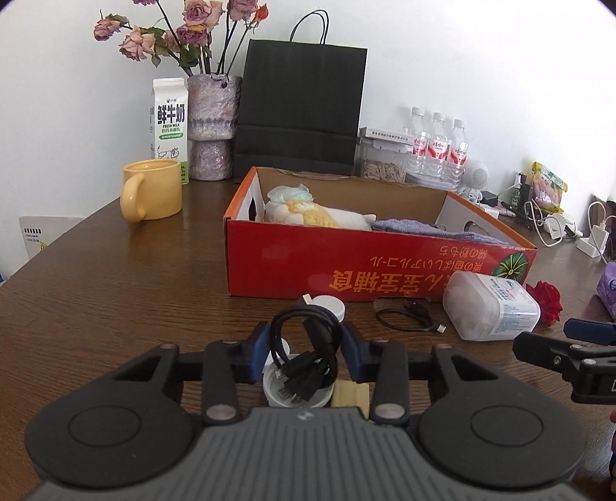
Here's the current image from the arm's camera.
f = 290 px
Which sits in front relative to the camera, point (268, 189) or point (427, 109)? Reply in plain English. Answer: It looks like point (268, 189) is nearer.
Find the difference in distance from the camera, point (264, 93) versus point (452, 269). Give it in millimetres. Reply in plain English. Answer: The gap is 280mm.
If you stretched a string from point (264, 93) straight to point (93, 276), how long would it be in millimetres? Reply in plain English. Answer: 479mm or so.
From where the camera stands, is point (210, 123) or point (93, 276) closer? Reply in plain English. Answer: Point (93, 276) is closer.
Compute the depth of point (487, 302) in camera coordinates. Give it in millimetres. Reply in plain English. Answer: Roughly 195mm from the viewpoint.
